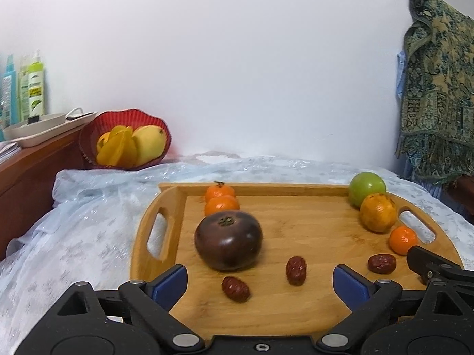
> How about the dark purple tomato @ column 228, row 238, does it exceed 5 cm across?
yes
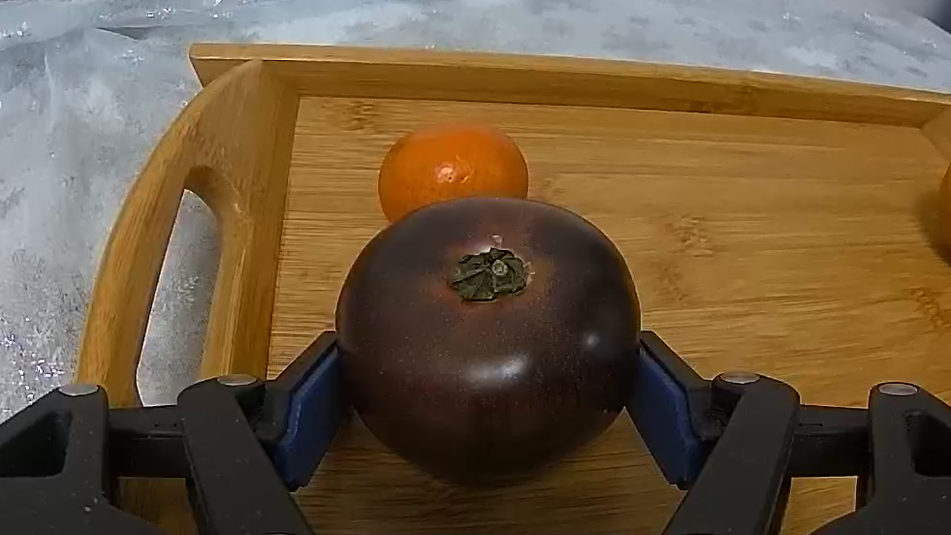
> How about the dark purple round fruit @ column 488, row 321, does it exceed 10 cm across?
no
